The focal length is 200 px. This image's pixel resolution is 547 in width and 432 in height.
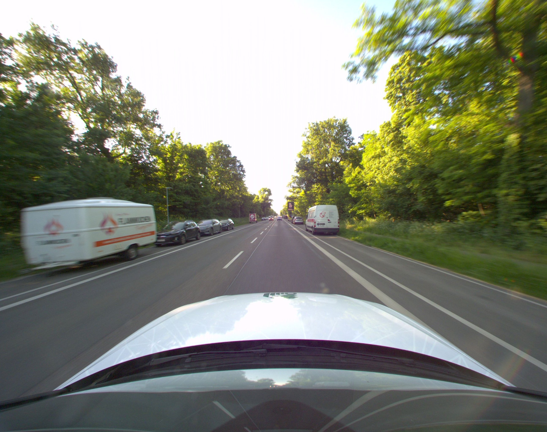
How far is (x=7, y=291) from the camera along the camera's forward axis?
5.08m

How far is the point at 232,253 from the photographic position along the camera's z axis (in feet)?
28.0

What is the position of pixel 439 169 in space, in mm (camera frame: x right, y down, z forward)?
(11489, -3142, 14508)

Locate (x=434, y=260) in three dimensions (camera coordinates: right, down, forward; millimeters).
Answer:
(5114, 1462, 6659)

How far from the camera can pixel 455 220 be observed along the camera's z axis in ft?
39.8

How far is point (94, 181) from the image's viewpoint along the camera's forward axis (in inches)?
608

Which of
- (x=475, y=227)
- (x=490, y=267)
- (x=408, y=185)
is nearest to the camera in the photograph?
(x=490, y=267)

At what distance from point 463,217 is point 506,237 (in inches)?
193

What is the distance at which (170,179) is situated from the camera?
33.2 m

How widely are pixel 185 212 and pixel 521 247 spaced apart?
36513 millimetres

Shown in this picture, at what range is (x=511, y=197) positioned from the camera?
29.3 ft

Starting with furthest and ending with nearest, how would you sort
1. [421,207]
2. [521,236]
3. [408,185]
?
1. [408,185]
2. [421,207]
3. [521,236]

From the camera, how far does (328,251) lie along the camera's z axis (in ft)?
28.9

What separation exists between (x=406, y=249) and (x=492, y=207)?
21.4 ft

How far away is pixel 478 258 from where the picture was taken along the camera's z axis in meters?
6.10

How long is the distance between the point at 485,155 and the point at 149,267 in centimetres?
1764

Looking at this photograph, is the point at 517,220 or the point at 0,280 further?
the point at 517,220

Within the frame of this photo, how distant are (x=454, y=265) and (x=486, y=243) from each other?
5818 millimetres

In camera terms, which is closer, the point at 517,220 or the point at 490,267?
the point at 490,267

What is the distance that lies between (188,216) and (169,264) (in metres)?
31.8

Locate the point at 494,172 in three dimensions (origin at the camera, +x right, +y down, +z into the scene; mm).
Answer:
(11090, -2115, 10440)

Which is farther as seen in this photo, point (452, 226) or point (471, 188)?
point (452, 226)

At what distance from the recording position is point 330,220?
16.2 metres
